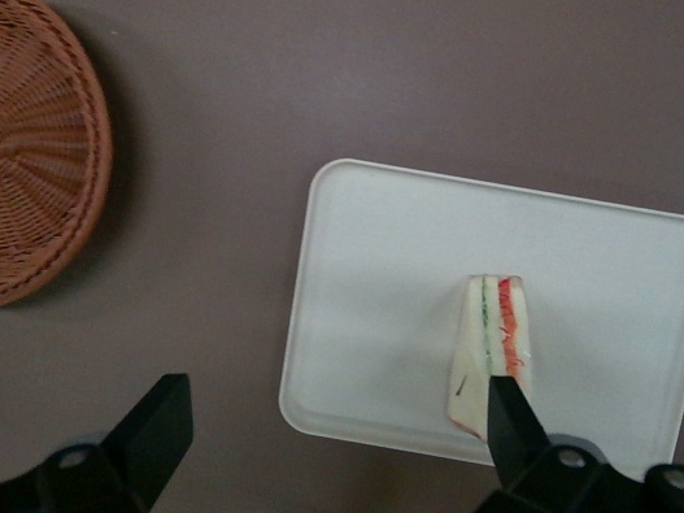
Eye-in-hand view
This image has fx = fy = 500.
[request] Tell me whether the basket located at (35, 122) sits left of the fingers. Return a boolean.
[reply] True
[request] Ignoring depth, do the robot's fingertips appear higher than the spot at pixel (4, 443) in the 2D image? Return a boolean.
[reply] True.
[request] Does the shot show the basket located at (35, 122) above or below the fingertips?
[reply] Above.
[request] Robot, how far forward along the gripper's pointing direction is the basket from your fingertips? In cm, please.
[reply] 31.3 cm.
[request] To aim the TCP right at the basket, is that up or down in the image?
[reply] Up.
